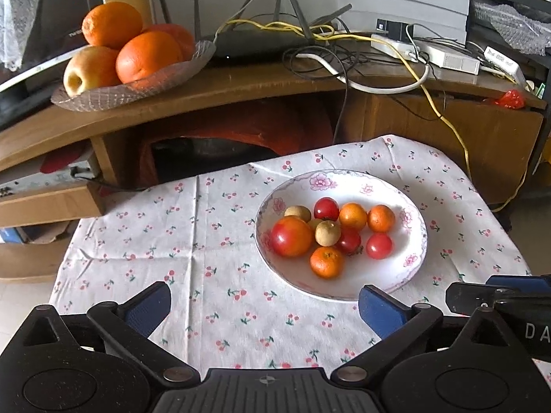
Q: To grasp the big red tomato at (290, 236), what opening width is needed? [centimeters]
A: Probably around 4.0 centimeters.
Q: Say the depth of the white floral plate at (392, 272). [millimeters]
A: 271 millimeters from the camera.
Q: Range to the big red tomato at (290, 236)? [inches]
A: Maybe 10.8 inches.
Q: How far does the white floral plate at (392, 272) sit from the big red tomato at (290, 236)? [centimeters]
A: Approximately 11.0 centimeters.
